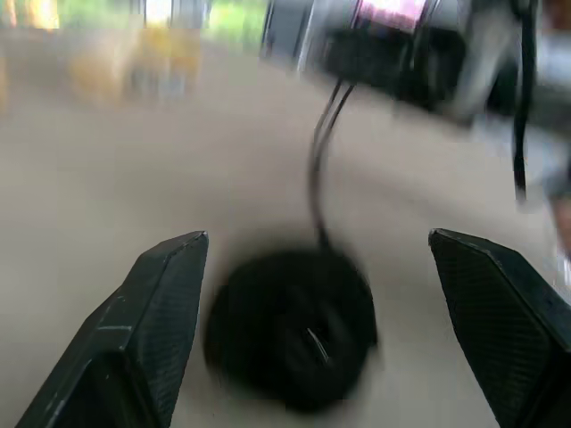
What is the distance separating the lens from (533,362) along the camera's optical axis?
6.0 centimetres

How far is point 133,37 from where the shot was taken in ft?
1.14

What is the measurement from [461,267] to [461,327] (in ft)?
0.05

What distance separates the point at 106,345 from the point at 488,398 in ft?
0.24

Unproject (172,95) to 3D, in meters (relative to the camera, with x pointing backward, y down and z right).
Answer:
(-0.404, -0.136, -0.131)

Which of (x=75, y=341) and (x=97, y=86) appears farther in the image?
(x=97, y=86)

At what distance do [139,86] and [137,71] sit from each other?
0.01 meters

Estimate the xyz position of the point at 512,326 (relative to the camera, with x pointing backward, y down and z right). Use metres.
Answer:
(-0.066, 0.021, 0.042)

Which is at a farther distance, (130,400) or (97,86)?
(97,86)

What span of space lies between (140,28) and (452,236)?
0.38 m

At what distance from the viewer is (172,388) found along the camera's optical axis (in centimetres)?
7.0

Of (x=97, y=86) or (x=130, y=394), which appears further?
(x=97, y=86)

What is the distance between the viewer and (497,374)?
70 mm

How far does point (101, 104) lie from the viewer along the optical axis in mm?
352

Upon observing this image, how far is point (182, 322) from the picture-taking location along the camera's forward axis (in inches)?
3.01

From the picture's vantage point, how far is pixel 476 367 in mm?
77

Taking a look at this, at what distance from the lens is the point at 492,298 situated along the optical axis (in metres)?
0.07

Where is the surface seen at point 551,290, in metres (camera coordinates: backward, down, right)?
(-0.065, 0.014, 0.049)

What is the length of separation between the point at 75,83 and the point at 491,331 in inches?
17.06

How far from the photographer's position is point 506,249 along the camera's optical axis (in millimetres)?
76
